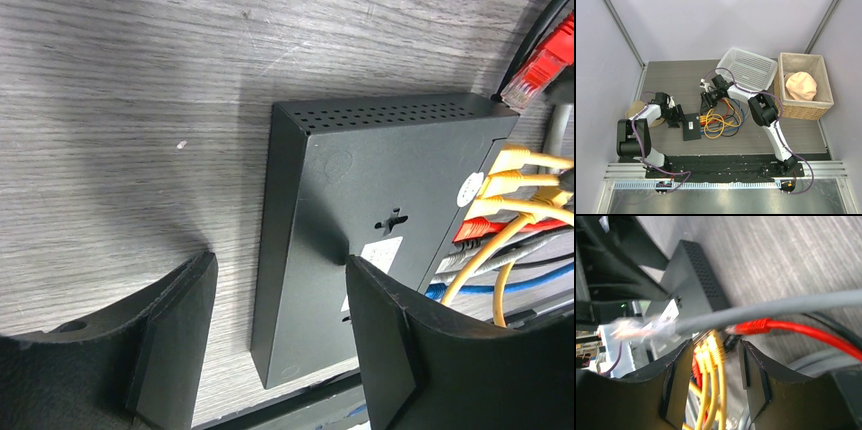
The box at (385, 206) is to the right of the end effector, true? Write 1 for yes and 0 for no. 1
